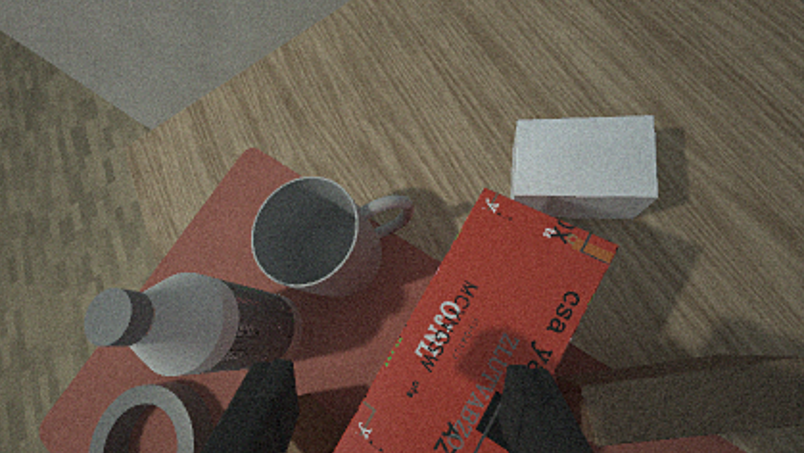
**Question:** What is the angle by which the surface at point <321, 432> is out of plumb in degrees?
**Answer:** 0 degrees

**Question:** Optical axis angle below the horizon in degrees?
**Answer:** 68 degrees

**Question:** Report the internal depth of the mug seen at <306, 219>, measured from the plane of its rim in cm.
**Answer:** 7.3 centimetres

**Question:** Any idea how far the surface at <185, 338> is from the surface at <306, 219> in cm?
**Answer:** 14.2 centimetres

